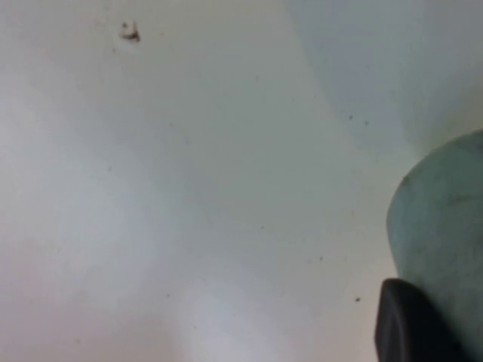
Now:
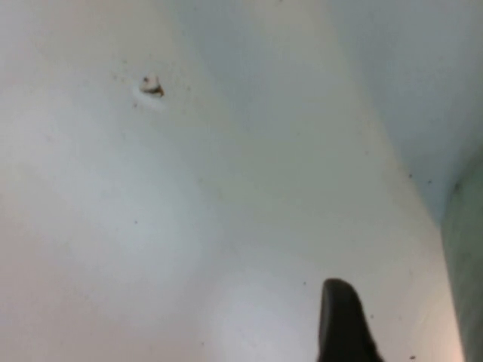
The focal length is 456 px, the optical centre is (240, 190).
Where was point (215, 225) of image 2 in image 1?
[190, 173]
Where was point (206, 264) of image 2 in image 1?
[181, 211]
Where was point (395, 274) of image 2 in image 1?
[349, 216]
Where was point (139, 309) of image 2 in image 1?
[117, 259]
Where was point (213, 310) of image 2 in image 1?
[187, 257]
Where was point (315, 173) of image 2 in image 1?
[278, 120]
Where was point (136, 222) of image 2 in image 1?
[116, 171]
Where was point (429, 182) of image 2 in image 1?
[376, 126]
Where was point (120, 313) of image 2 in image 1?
[99, 264]
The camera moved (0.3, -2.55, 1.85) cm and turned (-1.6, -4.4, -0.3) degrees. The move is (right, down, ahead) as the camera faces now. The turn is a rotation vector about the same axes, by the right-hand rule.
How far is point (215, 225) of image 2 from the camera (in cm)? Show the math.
Same point in image 1: (190, 173)
Lens distortion: small
With the camera's turn undone = (190, 173) rotated by (1.6, 4.4, 0.3) degrees = (225, 160)
Disparity in y = 160 - 225 = -65 px
Pixels from centre = 160 - 190 = -30 px
Depth = (focal length · move down - pixels from centre · move ahead) / disparity = (456 · (-2.55) - (-30) · 1.85) / (-65) = (-1162.8 - (-55.5)) / (-65) = -1107.3 / (-65) = 17.0 cm
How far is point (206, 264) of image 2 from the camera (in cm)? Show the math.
Same point in image 1: (181, 211)
Lens distortion: small
With the camera's turn undone = (181, 211) rotated by (1.6, 4.4, 0.3) degrees = (216, 198)
Disparity in y = 198 - 264 = -66 px
Pixels from centre = 198 - 190 = 8 px
Depth = (focal length · move down - pixels from centre · move ahead) / disparity = (456 · (-2.55) - 8 · 1.85) / (-66) = (-1162.8 - 14.8) / (-66) = -1177.6 / (-66) = 17.8 cm
